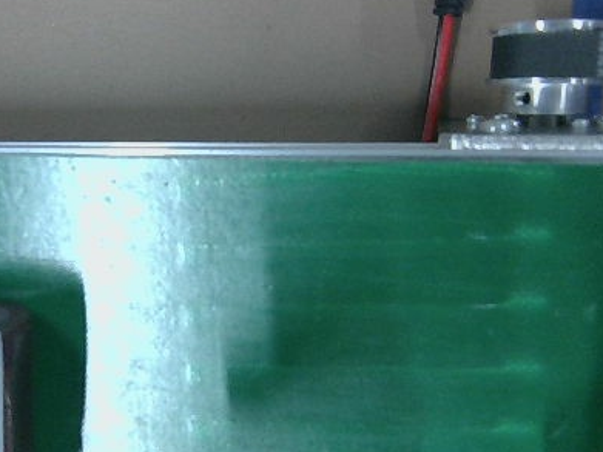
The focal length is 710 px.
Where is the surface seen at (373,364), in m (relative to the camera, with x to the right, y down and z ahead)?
(0.017, 0.033, 0.169)

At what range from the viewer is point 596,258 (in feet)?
0.513

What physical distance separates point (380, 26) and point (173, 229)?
0.093m

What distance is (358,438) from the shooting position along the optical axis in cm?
17.3

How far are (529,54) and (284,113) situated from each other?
0.261 feet

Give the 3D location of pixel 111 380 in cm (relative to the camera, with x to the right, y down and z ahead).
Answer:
(-4.9, 4.0, 18.0)

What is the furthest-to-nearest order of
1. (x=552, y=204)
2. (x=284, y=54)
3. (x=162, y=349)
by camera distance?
(x=284, y=54) → (x=162, y=349) → (x=552, y=204)

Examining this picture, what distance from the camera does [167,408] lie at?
17.9 centimetres

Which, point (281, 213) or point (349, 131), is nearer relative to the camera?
point (281, 213)

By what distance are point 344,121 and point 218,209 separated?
2.78 inches

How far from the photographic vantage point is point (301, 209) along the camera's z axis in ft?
0.539

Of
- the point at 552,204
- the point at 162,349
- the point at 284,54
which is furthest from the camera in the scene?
the point at 284,54

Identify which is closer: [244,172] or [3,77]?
[244,172]

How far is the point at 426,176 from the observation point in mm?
158

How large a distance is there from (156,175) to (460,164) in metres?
0.069

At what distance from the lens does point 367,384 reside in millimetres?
170

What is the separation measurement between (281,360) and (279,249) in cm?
2.8

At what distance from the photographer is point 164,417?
0.179m

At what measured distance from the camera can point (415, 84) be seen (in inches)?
8.58

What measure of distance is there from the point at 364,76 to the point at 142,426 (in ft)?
0.396

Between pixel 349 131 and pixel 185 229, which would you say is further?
pixel 349 131

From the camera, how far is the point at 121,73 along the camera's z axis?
0.759 feet

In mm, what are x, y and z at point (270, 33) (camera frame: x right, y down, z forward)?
(-10, -59, 222)
